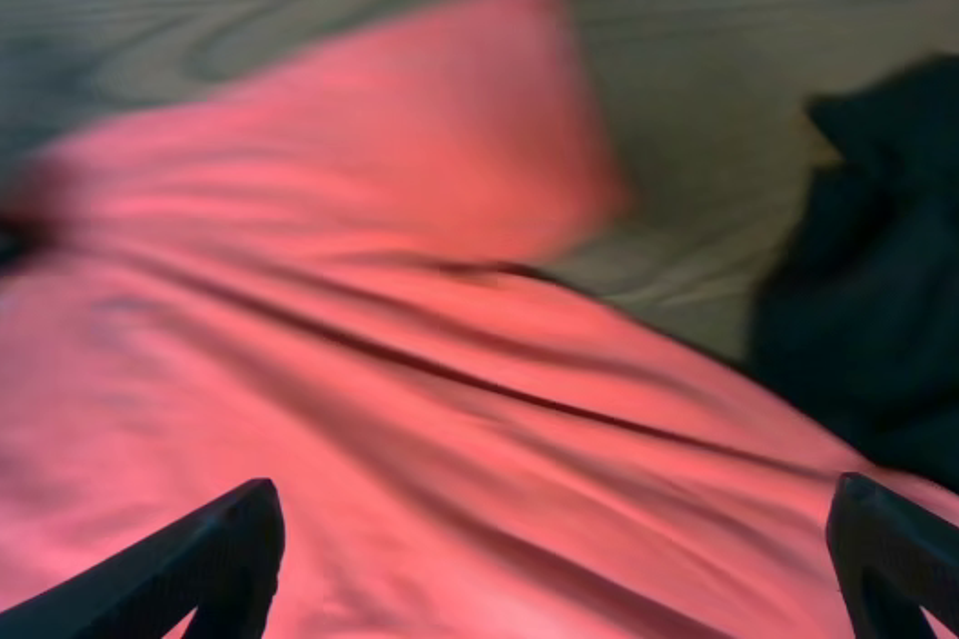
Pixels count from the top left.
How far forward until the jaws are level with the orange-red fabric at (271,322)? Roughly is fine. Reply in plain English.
For the fingertips to be even with the orange-red fabric, the arm must advance 0.28 m.
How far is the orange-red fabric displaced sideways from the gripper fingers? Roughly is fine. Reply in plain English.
Laterally, the orange-red fabric lies away from the gripper tips by 0.19 m to the left.
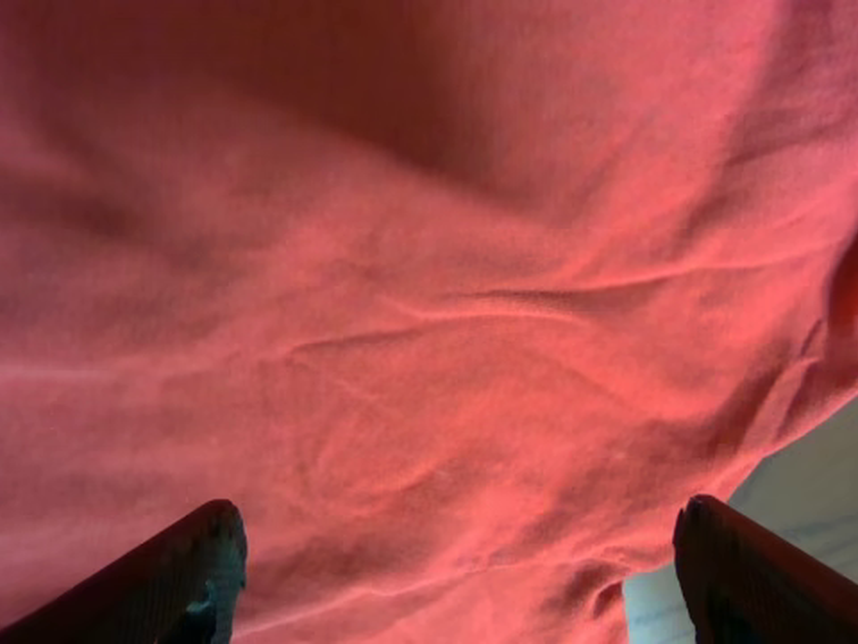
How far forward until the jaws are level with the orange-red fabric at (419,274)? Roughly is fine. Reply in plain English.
For the fingertips to be even with the orange-red fabric, the arm must advance 0.07 m.
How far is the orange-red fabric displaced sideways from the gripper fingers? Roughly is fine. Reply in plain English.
Laterally, the orange-red fabric lies away from the gripper tips by 0.01 m to the left.
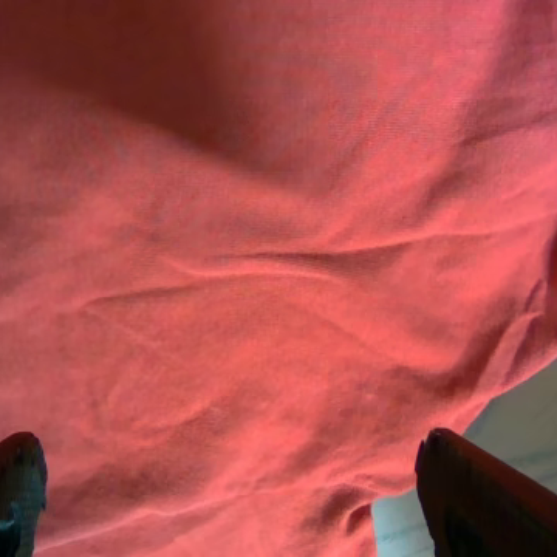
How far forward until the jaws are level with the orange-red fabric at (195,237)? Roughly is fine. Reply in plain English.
For the fingertips to be even with the orange-red fabric, the arm must advance 0.07 m.
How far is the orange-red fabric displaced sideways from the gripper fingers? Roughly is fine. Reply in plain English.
Laterally, the orange-red fabric lies away from the gripper tips by 0.01 m to the left.
